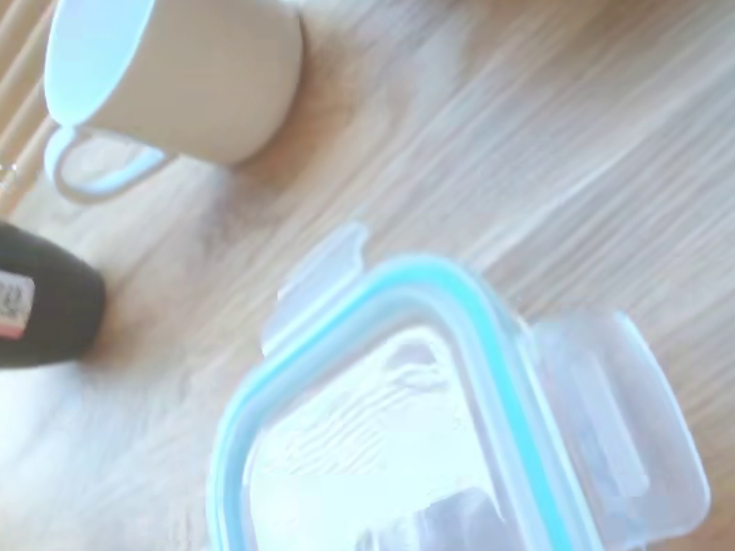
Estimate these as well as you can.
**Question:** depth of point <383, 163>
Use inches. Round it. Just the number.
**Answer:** 13

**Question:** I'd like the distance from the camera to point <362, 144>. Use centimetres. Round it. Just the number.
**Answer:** 34

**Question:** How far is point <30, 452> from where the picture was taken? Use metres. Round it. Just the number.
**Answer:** 0.51

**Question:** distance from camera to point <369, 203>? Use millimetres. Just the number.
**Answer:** 334

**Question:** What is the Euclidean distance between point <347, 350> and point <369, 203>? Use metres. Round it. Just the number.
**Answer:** 0.11

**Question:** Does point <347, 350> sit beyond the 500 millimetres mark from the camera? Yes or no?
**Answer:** no

